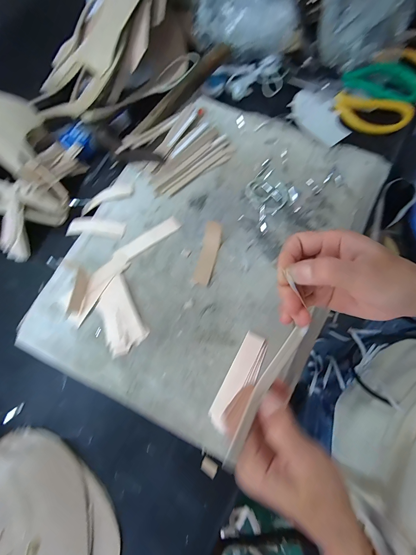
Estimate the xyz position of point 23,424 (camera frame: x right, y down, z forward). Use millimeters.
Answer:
(-212, 169, 301)

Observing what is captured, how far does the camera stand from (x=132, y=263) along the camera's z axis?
0.320m

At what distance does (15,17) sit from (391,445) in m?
0.766

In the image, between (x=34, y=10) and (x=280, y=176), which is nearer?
(x=280, y=176)

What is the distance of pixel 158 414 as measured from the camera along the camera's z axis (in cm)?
26.9

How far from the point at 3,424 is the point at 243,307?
304 mm

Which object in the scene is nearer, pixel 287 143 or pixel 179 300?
pixel 179 300

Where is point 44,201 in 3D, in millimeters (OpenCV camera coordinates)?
(-213, -98, 340)

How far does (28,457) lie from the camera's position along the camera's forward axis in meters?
0.281

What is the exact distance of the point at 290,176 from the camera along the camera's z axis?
0.340 metres

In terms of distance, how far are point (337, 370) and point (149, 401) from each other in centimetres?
26.6

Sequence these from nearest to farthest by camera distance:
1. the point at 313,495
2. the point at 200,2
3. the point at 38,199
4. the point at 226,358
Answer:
1. the point at 313,495
2. the point at 226,358
3. the point at 38,199
4. the point at 200,2

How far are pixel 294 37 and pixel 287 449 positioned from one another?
49.6 cm

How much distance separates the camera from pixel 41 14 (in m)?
0.417

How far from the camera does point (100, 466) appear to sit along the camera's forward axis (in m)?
0.286

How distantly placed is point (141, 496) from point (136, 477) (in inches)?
0.72

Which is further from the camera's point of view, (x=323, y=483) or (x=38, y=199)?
(x=38, y=199)

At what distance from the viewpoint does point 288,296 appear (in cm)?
19.6

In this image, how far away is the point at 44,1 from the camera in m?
0.414

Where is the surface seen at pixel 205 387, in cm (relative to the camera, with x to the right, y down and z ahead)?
(-0.3, 11.7, 27.8)

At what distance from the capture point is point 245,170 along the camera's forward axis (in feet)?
1.151

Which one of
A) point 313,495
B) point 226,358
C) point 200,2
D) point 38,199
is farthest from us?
point 200,2

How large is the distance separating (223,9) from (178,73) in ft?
0.318
